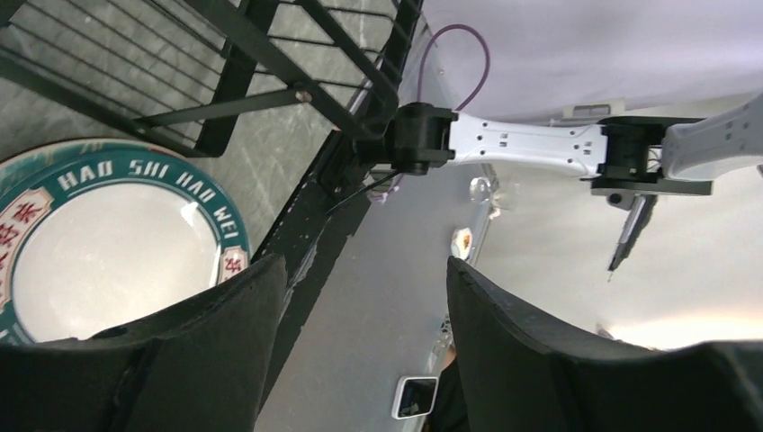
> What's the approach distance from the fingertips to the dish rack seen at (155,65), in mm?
243 millimeters
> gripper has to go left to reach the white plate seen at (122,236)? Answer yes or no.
yes
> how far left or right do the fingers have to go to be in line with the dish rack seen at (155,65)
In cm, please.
20.0 centimeters left
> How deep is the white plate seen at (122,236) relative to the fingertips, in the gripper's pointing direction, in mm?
103 millimeters
